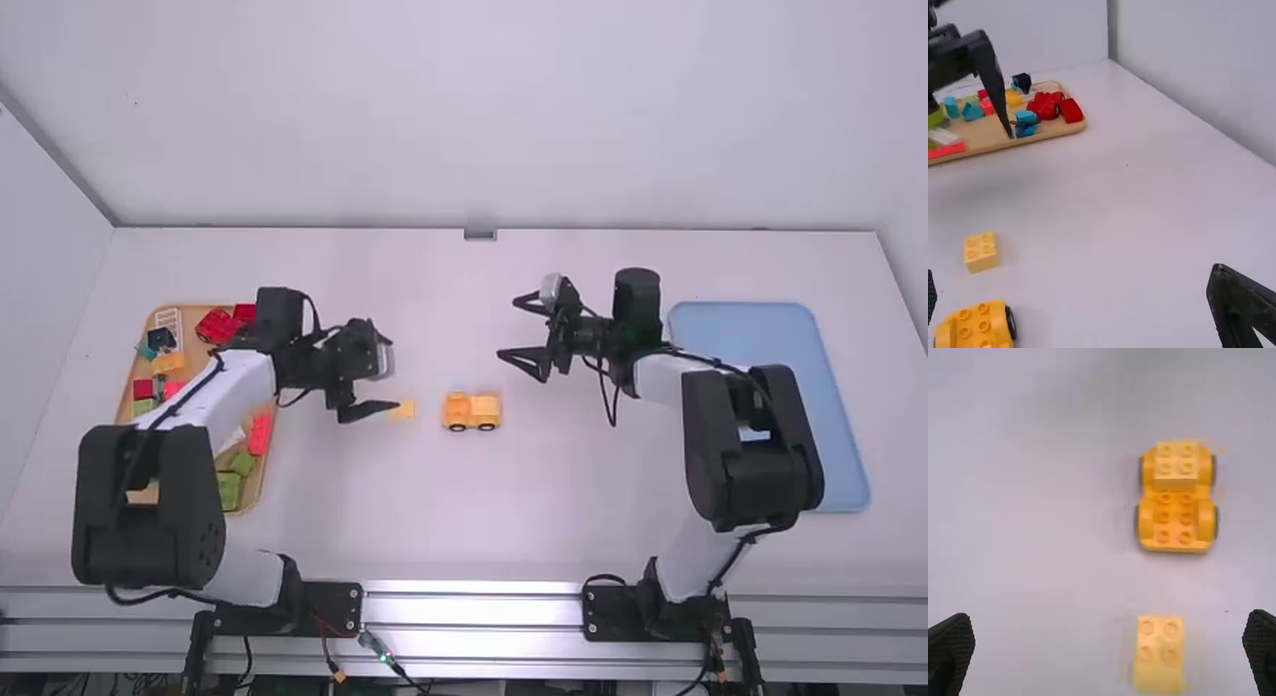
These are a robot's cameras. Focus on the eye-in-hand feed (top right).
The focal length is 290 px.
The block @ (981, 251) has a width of 36 millimeters.
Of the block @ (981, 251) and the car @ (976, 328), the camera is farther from the block.
